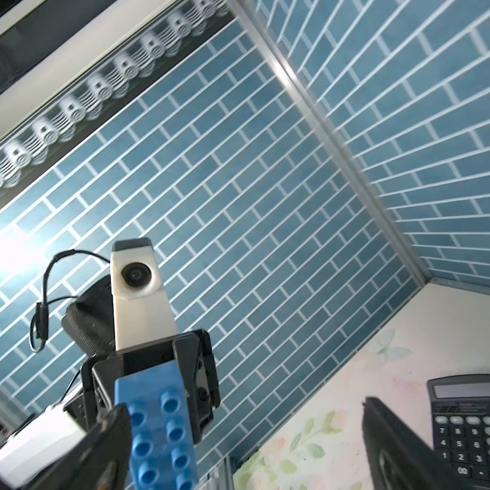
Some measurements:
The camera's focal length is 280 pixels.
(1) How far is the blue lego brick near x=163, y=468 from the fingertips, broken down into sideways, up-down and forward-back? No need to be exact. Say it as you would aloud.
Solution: left: four centimetres / down: five centimetres / forward: one centimetre
